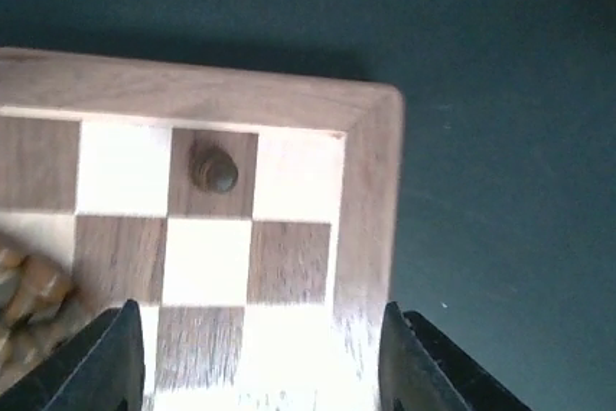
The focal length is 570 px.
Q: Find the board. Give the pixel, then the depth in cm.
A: (368, 214), 21.0cm
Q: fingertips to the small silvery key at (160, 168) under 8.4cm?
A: I can't see the small silvery key here.
